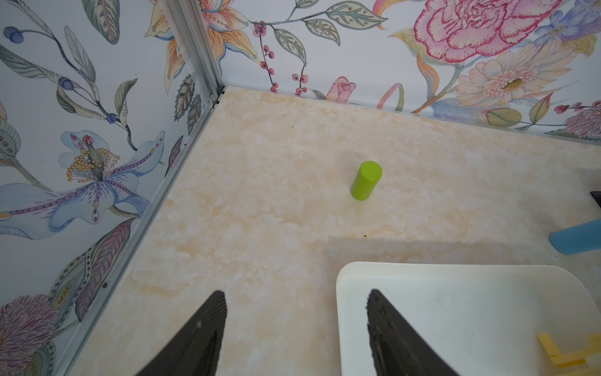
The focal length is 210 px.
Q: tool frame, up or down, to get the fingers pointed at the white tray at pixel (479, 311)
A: down
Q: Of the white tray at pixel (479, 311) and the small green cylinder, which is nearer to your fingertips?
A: small green cylinder
